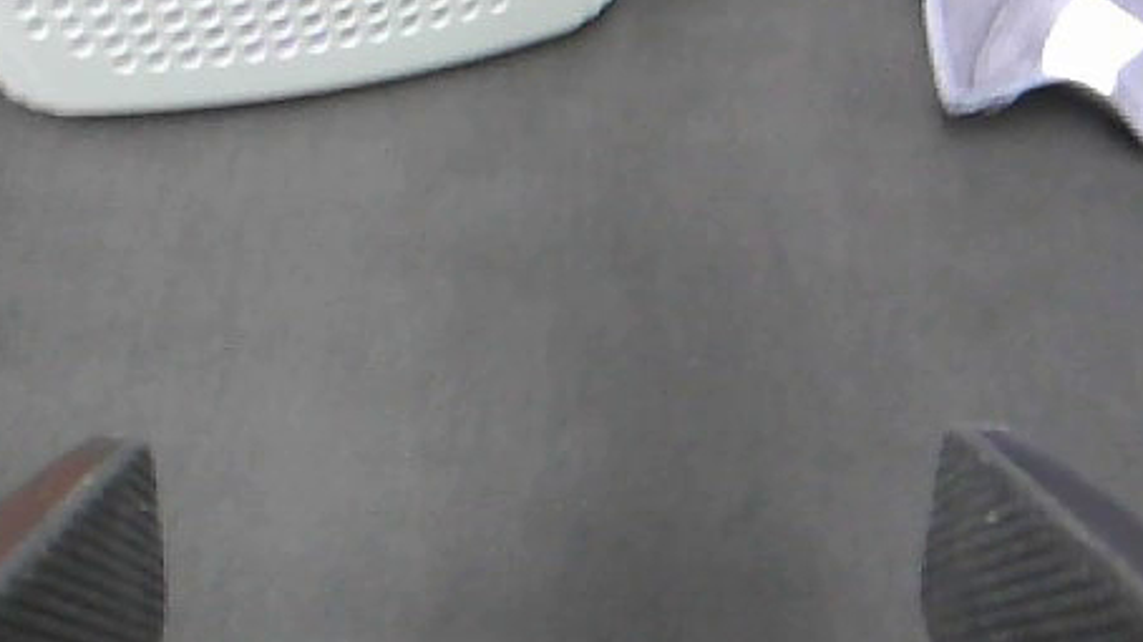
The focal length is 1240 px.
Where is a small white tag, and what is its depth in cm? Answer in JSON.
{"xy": [1096, 36], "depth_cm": 42.8}
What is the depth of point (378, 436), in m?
0.38
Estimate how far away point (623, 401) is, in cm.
38.4
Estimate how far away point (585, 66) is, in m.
0.45
